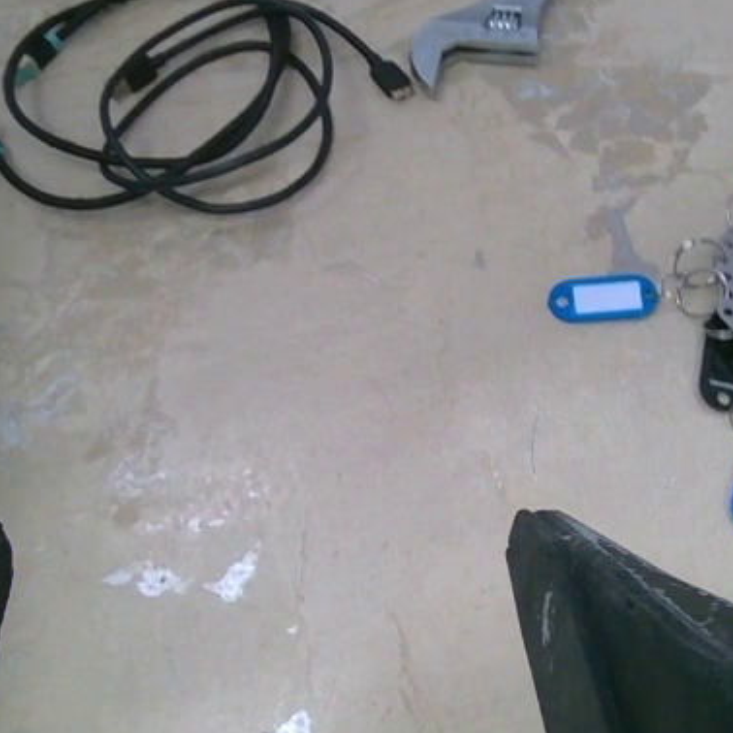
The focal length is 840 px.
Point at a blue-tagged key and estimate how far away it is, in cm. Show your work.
Pixel: (615, 297)
Edges: (549, 302), (657, 294)
Size in the image = √((657 − 549)² + (302 − 294)²) = 108 px
True size ≈ 4.9 cm
Depth = focal length × true size ÷ size in the image = 840 × 4.9 ÷ 108 = 38.1 cm
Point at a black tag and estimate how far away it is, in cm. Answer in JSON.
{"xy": [730, 361], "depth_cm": 36.6}
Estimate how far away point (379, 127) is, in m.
0.454
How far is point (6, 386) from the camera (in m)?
0.431
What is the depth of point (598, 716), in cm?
10.5
